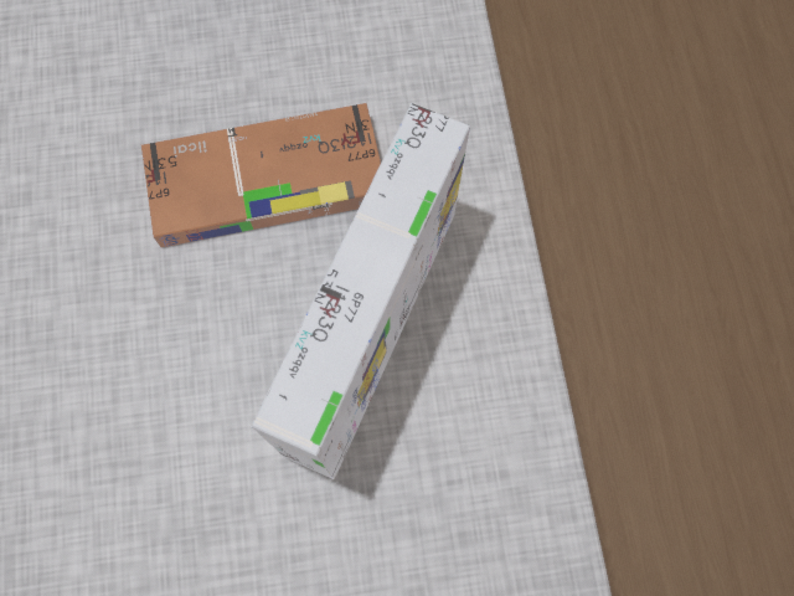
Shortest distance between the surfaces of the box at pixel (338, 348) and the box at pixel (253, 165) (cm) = 1.1 centimetres
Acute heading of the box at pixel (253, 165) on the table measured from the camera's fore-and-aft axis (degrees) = 77°
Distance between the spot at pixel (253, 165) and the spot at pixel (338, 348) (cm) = 19.7 centimetres
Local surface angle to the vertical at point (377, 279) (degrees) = 90°
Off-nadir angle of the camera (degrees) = 18°
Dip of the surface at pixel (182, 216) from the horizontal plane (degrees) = 0°
